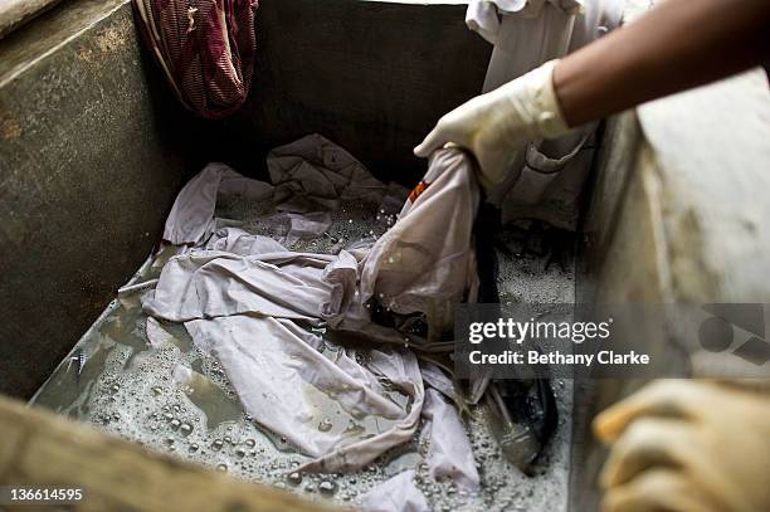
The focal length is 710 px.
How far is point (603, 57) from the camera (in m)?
0.651
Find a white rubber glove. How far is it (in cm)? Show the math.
Pixel: (501, 123)
Endpoints: (417, 155), (555, 96)
Size in pixels = √((555 - 417)² + (155 - 96)²) = 150 px
Real size ≈ 16.0 cm
Depth = focal length × real size / size in pixels = 710 × 16.0 / 150 = 75.7 cm
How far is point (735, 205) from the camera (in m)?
0.616
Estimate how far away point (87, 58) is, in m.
0.923
